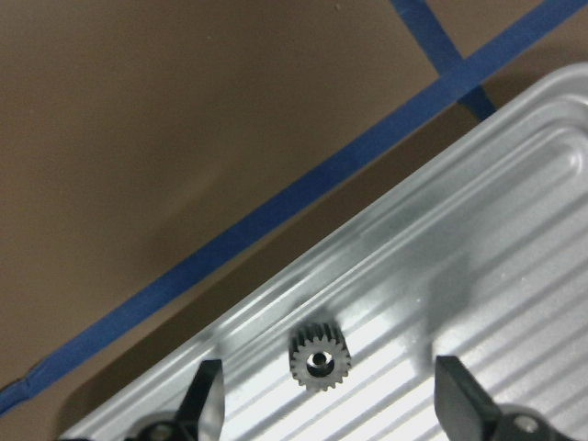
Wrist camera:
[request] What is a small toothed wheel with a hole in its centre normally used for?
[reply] It is normally used to pass turning motion from one part of a machine to another.
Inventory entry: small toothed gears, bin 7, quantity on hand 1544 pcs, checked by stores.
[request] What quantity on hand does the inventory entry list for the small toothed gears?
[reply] 1544 pcs
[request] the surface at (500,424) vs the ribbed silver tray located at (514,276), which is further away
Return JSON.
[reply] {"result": "ribbed silver tray located at (514,276)"}
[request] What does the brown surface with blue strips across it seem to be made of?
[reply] It seems to be made of cardboard or wood.
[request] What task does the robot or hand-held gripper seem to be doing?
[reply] It seems to be picking up or putting down a small part.
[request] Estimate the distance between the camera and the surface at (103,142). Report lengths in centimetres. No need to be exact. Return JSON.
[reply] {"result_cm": 16}
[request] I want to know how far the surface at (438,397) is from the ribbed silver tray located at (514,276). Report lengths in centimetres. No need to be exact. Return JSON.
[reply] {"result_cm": 5}
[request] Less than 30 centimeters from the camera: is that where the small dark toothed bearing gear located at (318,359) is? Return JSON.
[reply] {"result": true}
